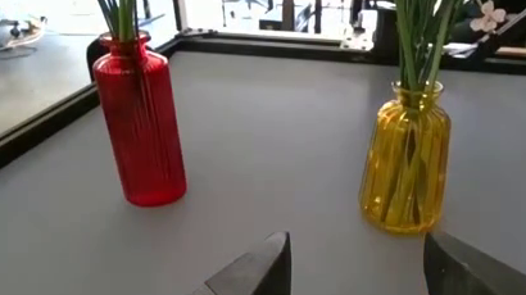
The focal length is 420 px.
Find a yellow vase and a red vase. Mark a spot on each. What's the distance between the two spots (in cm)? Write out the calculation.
Yellow vase: at (406, 173), depth ≈ 30.3 cm
Red vase: at (131, 71), depth ≈ 29.6 cm
Offset in the image plane ≈ 21.1 cm
Depth offset = 30.3 - 29.6 = 0.7 cm
Total distance = sqrt(offset in the image plane^2 + depth offset^2) = sqrt(21.1^2 + 0.7^2) = 21.1 cm
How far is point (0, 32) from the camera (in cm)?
338.9
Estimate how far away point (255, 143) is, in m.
0.449
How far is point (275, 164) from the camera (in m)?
0.410
